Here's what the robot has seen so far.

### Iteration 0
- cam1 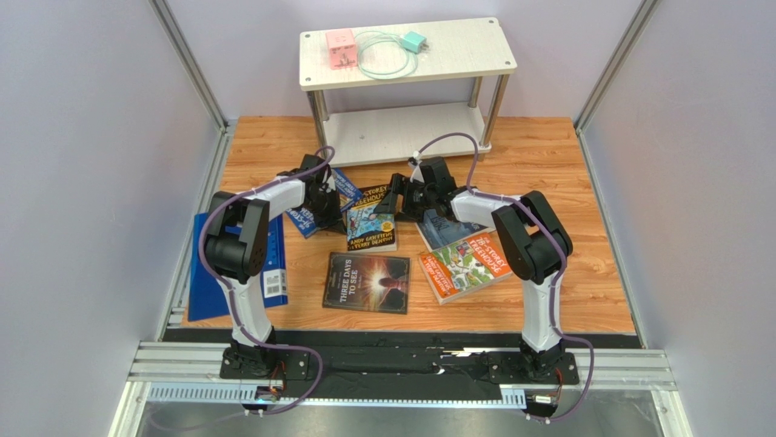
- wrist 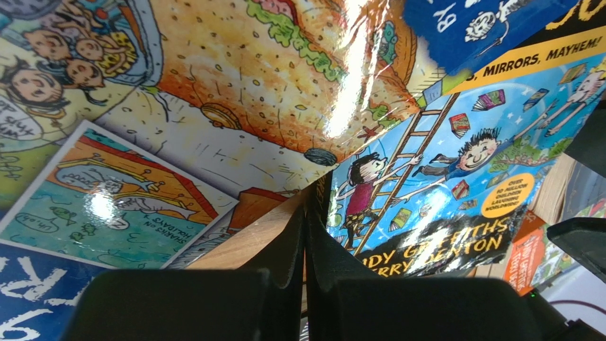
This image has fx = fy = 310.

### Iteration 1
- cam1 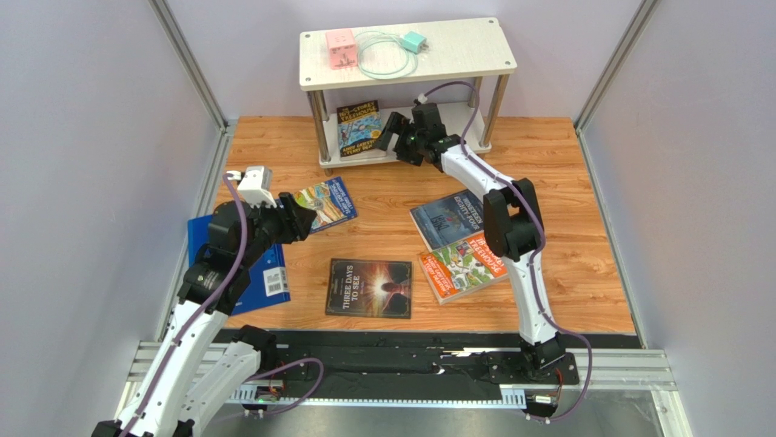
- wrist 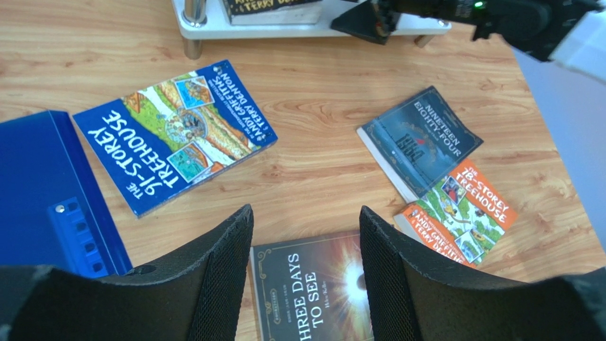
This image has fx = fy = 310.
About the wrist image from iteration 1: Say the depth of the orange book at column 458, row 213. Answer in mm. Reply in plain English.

Estimated at 491 mm.

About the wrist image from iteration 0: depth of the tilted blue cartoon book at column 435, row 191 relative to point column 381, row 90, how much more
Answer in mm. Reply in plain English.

62 mm farther.


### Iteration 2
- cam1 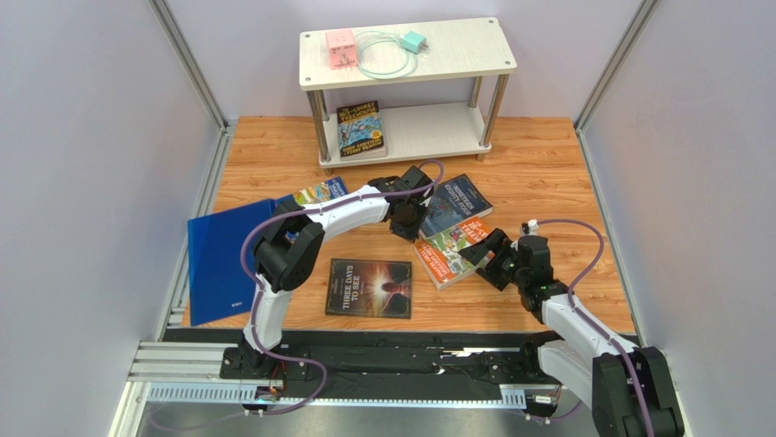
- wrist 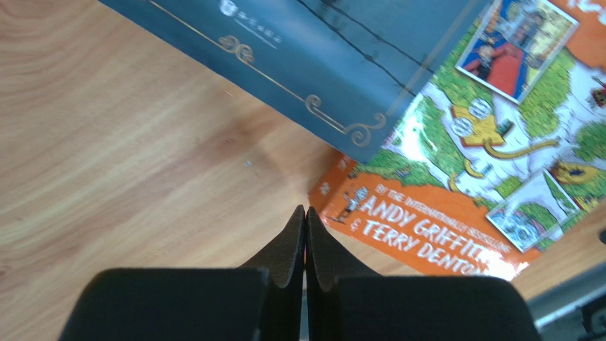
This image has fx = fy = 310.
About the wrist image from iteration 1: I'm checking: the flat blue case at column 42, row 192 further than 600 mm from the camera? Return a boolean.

false

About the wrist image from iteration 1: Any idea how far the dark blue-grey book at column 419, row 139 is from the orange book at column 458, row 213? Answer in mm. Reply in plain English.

About 136 mm.

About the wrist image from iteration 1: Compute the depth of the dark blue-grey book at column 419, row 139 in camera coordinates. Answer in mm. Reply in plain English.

I'd estimate 524 mm.

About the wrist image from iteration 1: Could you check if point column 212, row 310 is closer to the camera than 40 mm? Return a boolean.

false

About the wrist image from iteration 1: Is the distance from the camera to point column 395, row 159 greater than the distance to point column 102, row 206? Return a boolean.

true

